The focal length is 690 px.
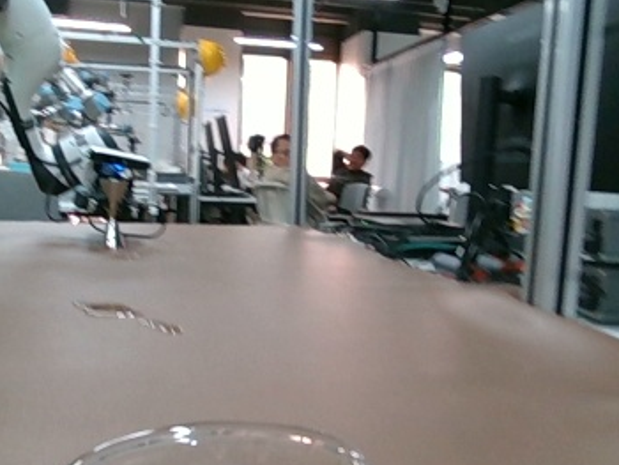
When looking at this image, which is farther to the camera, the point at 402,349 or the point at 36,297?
the point at 36,297

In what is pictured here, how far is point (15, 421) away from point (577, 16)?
589mm

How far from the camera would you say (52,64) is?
1.232 metres

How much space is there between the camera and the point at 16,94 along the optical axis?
118.8 centimetres

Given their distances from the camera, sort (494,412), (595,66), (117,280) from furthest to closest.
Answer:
1. (117,280)
2. (595,66)
3. (494,412)

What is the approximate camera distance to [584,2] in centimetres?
65.7

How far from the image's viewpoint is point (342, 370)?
0.478m

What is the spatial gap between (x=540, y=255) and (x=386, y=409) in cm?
33.5

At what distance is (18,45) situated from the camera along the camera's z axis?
1.176 m

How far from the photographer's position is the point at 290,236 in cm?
151.1

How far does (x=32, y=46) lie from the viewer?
1.190 meters

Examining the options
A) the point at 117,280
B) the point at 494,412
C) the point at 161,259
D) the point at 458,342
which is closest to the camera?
the point at 494,412

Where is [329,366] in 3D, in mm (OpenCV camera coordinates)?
(14, 97, 487)

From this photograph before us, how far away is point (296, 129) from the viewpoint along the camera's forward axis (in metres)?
1.768

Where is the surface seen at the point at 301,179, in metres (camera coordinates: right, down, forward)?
(-0.022, -0.135, 1.792)

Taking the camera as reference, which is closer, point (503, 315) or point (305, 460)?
point (305, 460)

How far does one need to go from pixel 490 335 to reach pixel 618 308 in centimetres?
22.2

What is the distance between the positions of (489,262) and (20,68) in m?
0.854

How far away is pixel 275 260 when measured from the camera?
3.504 feet

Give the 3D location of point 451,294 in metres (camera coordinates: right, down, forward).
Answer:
(0.170, 0.075, 0.822)

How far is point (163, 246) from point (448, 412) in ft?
2.874

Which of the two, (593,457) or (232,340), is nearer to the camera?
(593,457)

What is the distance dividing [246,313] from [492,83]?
0.767m
